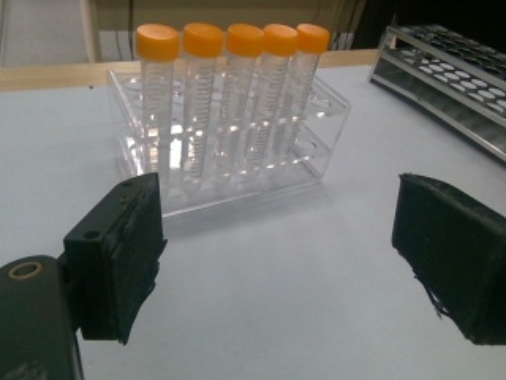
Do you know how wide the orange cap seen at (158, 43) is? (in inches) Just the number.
0.8
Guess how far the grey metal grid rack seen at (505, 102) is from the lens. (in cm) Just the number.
36.2
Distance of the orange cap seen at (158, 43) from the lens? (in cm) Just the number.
16.0
